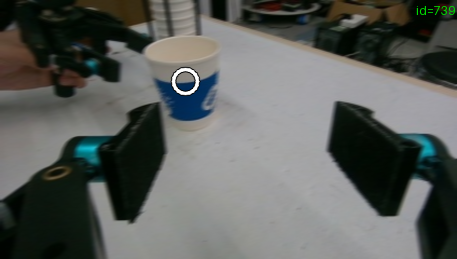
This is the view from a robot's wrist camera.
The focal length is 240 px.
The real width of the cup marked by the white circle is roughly 6.5 cm.
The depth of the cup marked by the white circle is 23.4 cm.
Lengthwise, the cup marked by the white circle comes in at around 10.8 cm.
